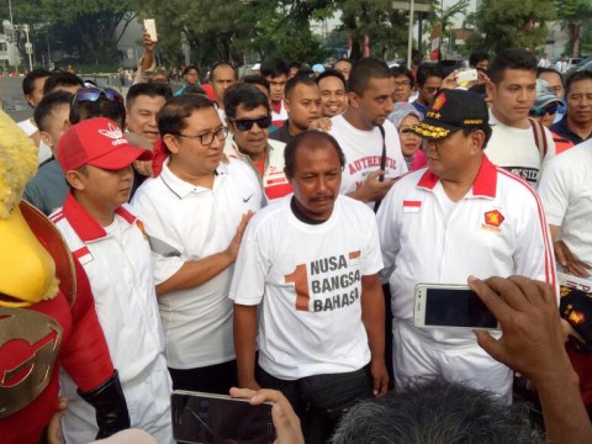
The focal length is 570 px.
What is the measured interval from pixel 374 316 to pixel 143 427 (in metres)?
1.18

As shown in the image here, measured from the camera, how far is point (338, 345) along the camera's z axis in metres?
2.61

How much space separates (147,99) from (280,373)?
8.59ft

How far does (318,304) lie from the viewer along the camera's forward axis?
2.55 meters

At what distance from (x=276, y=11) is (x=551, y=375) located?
1181 inches

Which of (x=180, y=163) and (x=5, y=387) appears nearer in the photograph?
(x=5, y=387)

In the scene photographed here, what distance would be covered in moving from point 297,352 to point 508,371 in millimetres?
1064

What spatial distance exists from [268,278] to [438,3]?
89.2 ft

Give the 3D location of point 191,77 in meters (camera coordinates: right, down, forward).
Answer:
(-2.24, -3.12, 12.38)

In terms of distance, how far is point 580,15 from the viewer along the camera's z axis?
32.4m

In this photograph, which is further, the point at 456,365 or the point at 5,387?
the point at 456,365

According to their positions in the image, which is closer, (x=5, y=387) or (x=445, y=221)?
(x=5, y=387)

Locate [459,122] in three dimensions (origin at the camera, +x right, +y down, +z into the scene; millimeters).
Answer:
(782, -475, 2685)

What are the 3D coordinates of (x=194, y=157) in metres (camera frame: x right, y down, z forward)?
(-0.50, -0.32, 2.83)

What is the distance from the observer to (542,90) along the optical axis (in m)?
5.63

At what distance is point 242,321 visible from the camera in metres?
2.64

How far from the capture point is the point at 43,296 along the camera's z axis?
5.17 feet

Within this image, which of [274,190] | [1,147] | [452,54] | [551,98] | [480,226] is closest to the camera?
[1,147]

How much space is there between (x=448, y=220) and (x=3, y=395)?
1.94 meters

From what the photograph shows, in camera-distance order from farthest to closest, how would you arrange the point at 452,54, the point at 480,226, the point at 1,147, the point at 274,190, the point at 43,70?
the point at 452,54, the point at 43,70, the point at 274,190, the point at 480,226, the point at 1,147

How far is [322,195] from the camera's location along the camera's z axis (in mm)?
2517

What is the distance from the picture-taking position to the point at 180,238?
2765mm

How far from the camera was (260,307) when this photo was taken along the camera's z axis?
276 cm
